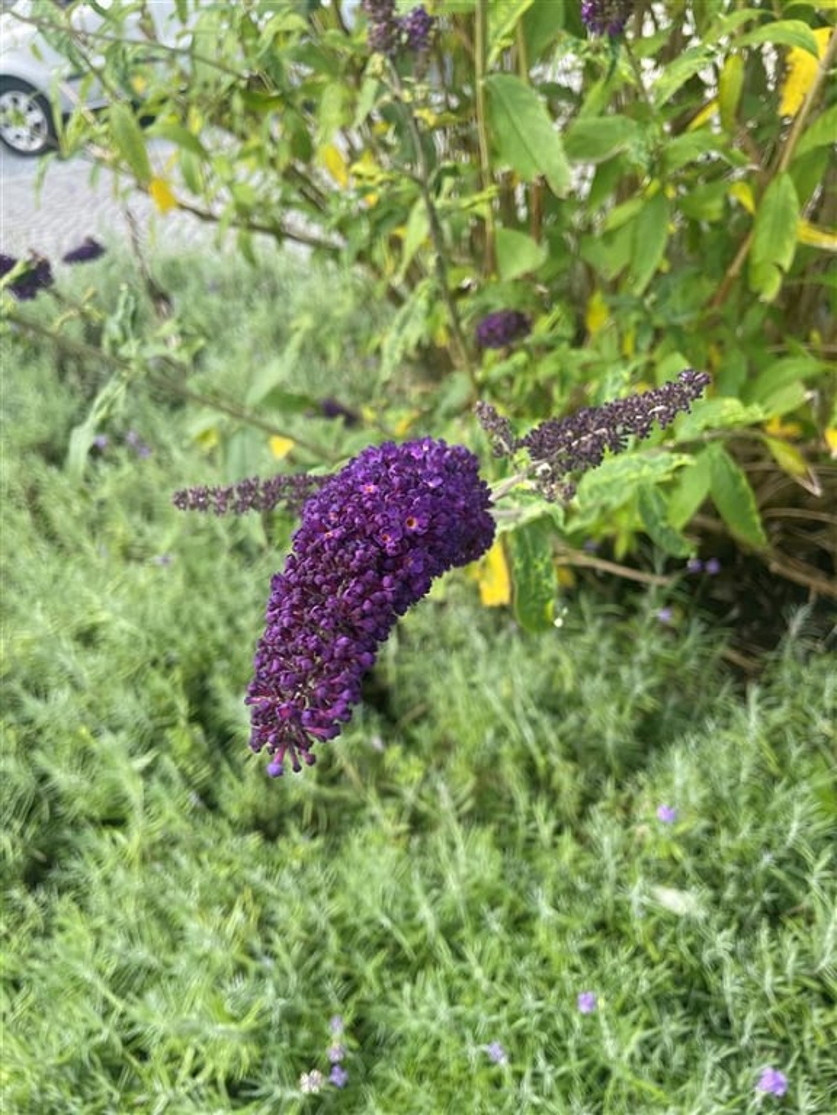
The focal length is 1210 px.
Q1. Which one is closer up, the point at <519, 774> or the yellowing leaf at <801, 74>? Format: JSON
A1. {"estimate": "yellowing leaf at <801, 74>"}

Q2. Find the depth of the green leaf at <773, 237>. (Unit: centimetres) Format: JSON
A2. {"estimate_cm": 87.0}

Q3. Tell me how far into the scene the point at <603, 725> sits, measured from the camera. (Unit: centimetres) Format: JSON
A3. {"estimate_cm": 109.8}

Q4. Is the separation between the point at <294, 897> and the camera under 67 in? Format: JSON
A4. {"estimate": true}

